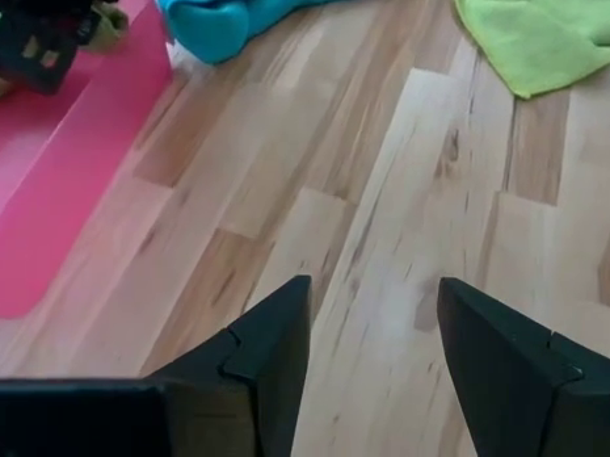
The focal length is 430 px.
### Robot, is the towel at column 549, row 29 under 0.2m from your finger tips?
nope

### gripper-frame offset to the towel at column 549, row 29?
0.158m to the right, 0.088m up, 0.286m forward

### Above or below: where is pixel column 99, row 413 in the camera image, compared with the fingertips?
below

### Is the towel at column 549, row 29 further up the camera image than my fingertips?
yep

